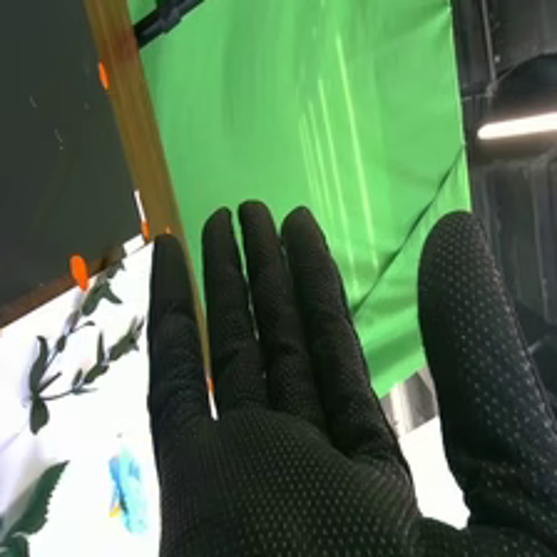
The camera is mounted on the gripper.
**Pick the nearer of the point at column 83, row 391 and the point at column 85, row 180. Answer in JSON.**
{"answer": "point at column 83, row 391"}

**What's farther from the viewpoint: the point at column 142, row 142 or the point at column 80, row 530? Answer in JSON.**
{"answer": "point at column 142, row 142"}

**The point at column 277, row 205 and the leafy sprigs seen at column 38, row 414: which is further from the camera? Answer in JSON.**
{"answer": "point at column 277, row 205"}

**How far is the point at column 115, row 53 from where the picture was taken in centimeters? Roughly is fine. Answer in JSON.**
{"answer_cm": 37}

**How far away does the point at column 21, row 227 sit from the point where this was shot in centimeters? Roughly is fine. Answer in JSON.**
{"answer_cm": 20}

